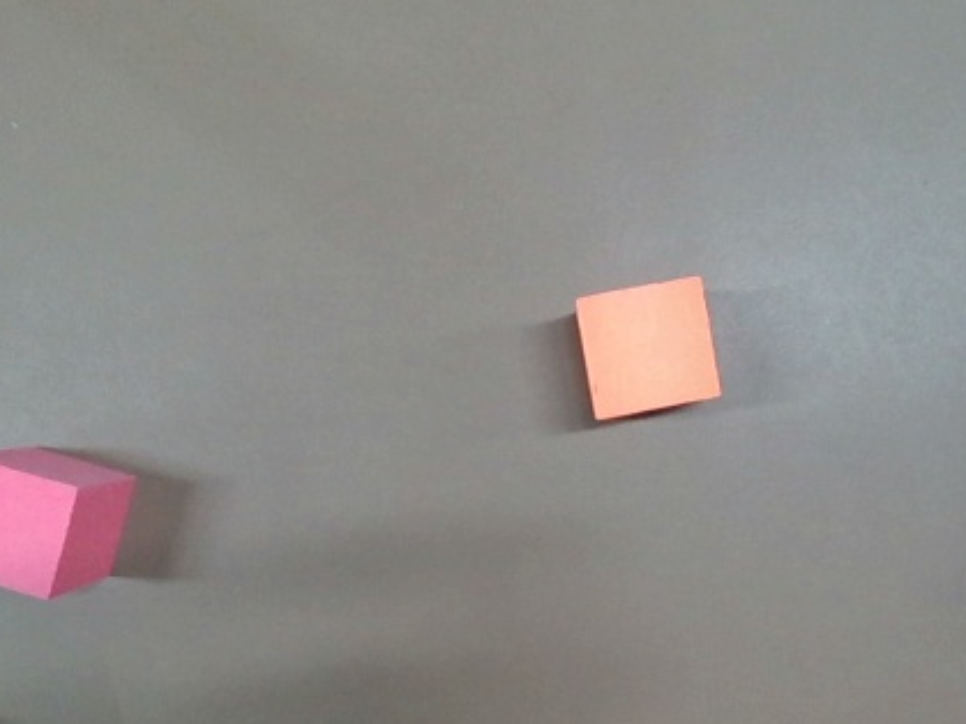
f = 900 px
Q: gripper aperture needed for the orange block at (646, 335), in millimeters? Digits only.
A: 61
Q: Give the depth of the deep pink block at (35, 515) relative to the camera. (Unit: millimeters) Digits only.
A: 433
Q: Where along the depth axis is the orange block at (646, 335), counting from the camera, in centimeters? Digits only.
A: 42.9
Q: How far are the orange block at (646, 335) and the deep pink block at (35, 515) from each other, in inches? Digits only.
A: 12.2
